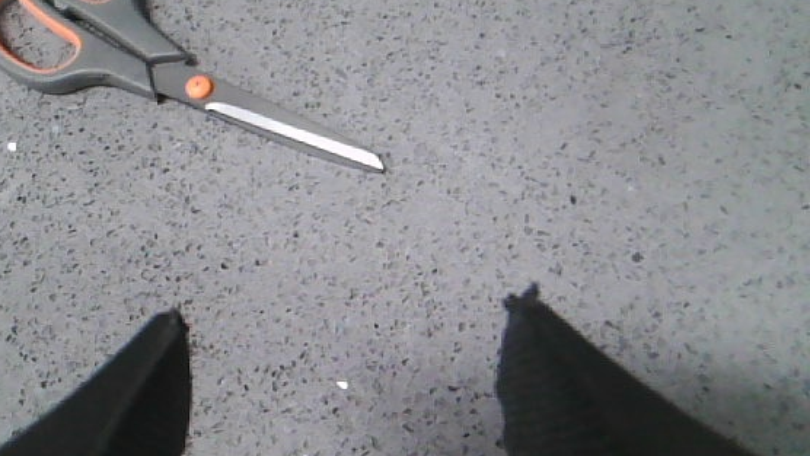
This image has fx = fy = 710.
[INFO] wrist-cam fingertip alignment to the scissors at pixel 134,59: 8 cm to the left, 1 cm up
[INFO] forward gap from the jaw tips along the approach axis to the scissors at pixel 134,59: 19 cm
